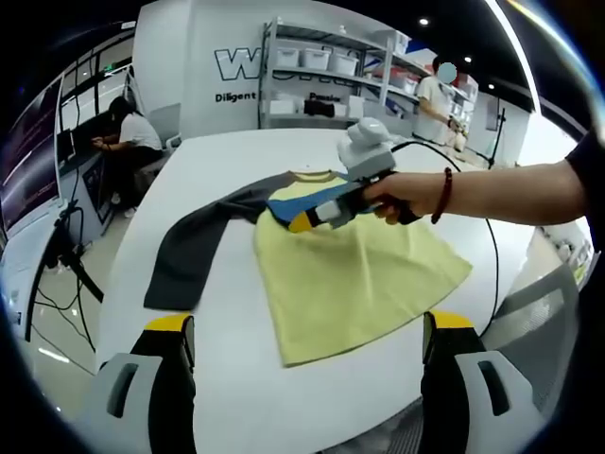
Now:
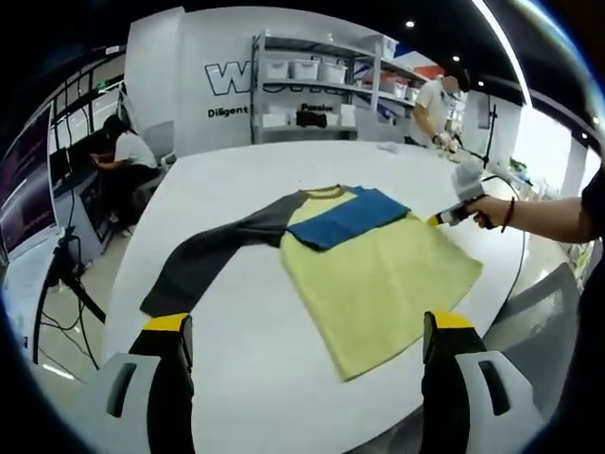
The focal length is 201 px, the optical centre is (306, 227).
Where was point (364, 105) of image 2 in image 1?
[373, 98]
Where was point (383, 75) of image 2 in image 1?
[393, 69]
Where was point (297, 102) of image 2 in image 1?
[305, 91]
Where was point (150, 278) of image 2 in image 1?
[152, 255]
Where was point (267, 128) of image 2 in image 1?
[274, 114]
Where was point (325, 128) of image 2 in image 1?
[333, 118]
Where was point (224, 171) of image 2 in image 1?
[231, 153]
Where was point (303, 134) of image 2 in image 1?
[310, 123]
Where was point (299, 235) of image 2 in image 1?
moved
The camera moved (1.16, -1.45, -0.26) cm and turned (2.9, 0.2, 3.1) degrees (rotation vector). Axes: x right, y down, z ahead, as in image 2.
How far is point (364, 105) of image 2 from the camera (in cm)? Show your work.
In image 1: (373, 98)
Lens distortion: too large to triangulate
Estimated depth ≈ 276.4 cm
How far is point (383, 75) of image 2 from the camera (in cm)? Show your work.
In image 1: (393, 69)
Lens distortion: too large to triangulate
Estimated depth ≈ 250.2 cm
